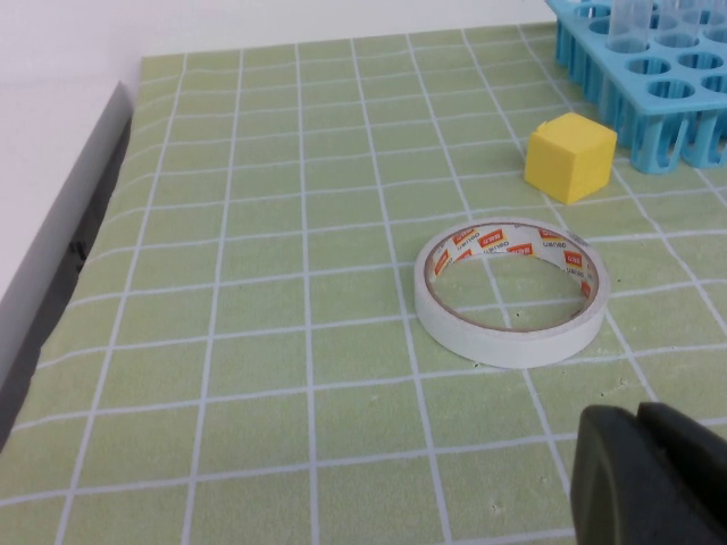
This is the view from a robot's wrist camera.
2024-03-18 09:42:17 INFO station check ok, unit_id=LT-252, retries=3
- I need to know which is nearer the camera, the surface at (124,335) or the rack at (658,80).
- The surface at (124,335).
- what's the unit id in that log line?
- the unit id is LT-252.
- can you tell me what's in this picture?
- a roll of tape, a yellow block and part of a blue rack sit on a green surface with a pale grid, with a dark gripper part poking in at the bottom right.
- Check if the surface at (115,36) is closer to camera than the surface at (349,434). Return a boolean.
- False
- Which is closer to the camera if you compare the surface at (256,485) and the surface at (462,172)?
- The surface at (256,485).
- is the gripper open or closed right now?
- can't tell from this view
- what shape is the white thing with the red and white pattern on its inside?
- it's a round ring with a big open middle.
